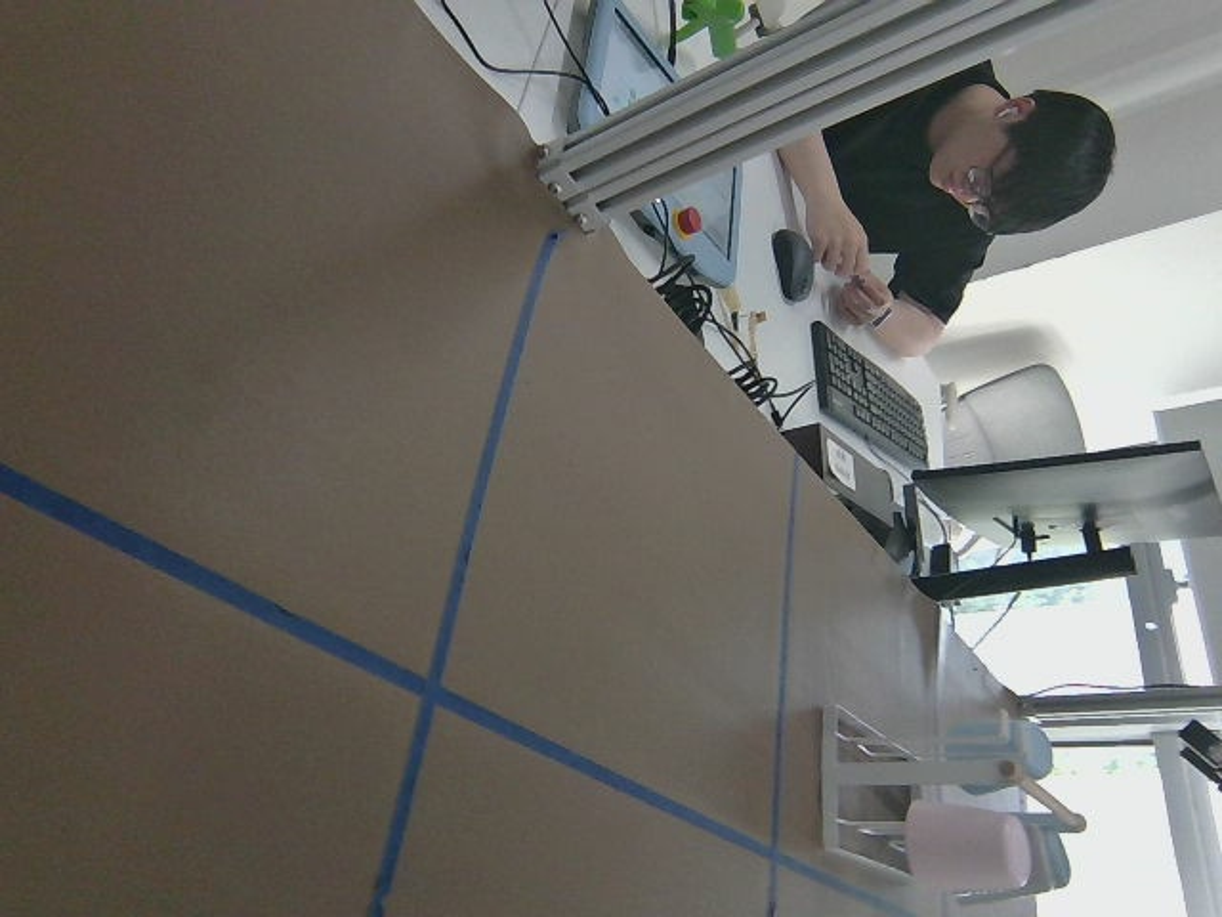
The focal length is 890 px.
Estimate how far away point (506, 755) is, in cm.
51.4
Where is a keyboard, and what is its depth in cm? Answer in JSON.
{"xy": [860, 396], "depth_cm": 139.0}
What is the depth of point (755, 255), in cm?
121.1
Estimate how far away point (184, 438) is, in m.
0.395
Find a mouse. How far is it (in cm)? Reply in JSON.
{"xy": [791, 249], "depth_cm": 126.0}
